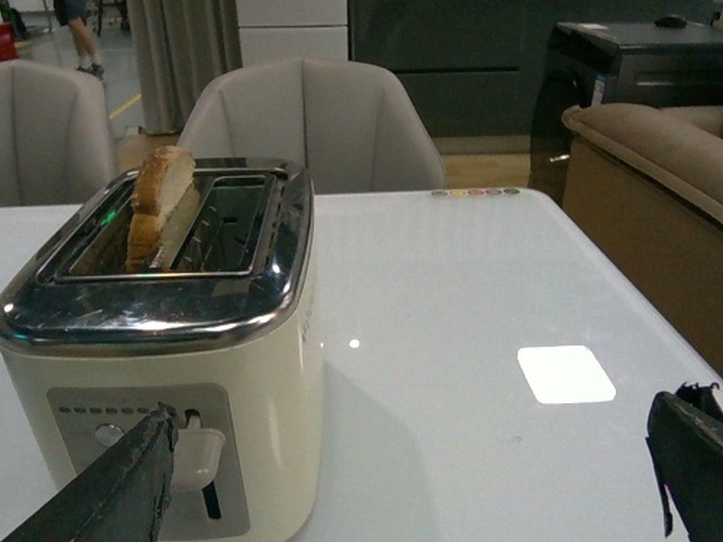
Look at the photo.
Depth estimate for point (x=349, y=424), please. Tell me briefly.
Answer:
The camera is 46.4 cm from point (x=349, y=424).
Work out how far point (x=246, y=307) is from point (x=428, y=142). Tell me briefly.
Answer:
Somewhere around 79.2 cm.
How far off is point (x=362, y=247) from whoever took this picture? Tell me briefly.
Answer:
It's about 73.6 cm away.
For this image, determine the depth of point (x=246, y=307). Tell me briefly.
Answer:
Somewhere near 26.5 cm.
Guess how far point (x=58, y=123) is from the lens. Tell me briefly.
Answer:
Point (x=58, y=123) sits about 100.7 cm away.
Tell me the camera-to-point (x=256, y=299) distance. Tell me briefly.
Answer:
It's roughly 27.0 cm from the lens.
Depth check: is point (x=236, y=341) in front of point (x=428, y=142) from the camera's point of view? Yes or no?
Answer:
yes
